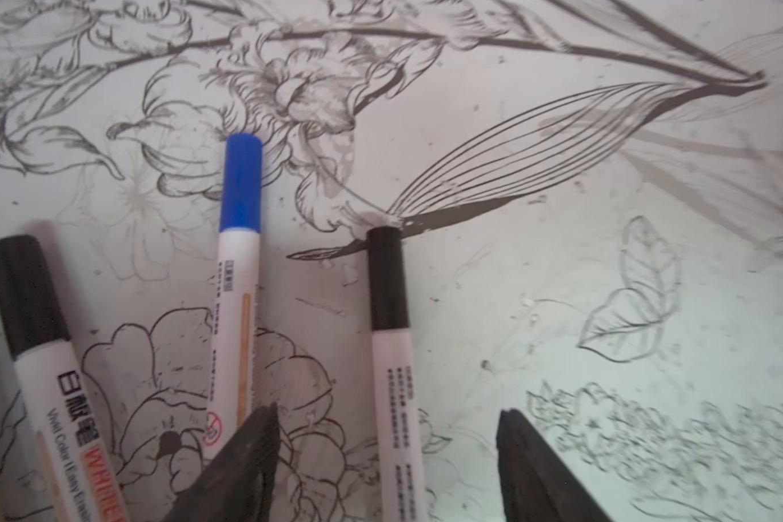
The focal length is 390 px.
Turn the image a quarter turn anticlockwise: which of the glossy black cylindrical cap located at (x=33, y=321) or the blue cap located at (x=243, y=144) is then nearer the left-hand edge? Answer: The blue cap.
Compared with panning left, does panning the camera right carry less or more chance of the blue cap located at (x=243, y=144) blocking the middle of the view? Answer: Less.
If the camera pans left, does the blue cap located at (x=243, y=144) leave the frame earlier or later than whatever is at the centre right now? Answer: Later.
